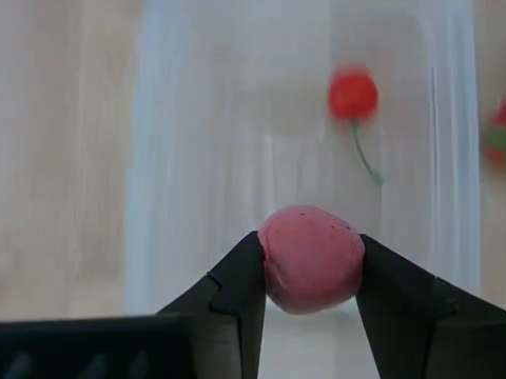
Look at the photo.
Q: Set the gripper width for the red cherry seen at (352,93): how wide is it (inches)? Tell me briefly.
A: Roughly 0.9 inches.
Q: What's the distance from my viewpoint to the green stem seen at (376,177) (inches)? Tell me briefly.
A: Around 6.7 inches.
